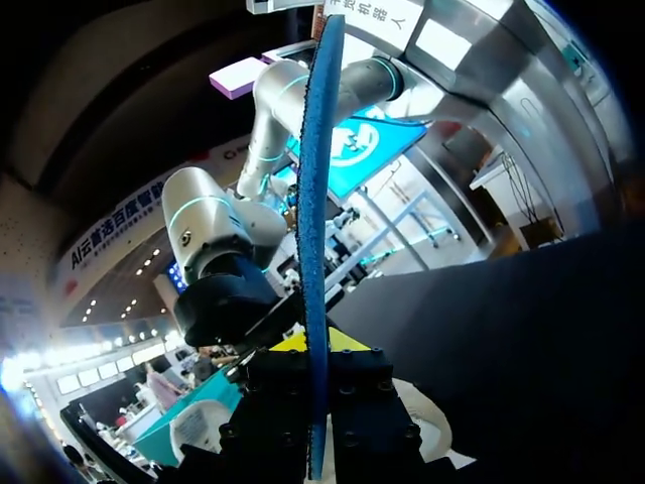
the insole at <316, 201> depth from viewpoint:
0.06 m
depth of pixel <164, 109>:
2.91 m
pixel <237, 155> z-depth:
5.94 m
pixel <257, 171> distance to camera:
0.49 m
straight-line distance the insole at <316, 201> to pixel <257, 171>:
0.49 m
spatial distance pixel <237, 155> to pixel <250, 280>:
6.94 m
